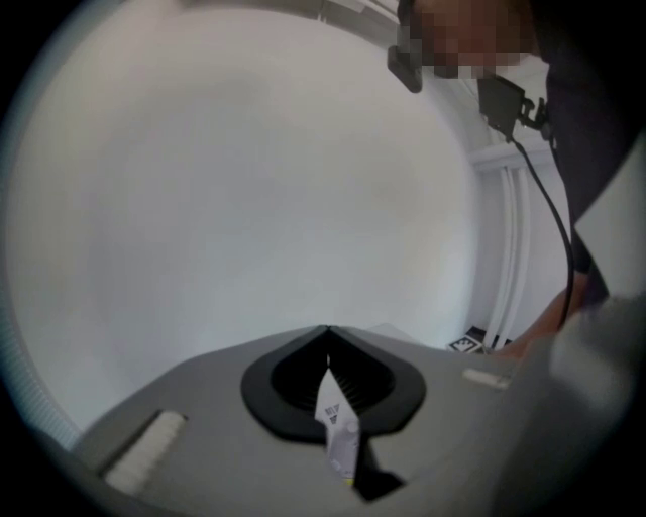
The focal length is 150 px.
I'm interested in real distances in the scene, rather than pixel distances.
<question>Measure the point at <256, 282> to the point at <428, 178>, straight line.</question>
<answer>Just about 85.8 cm.</answer>
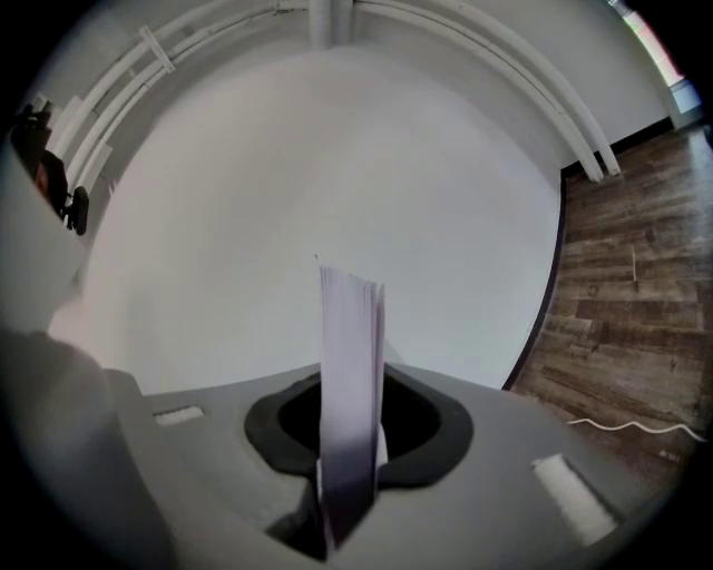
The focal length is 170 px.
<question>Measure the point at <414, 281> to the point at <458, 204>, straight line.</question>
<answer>Just about 31.0 cm.</answer>
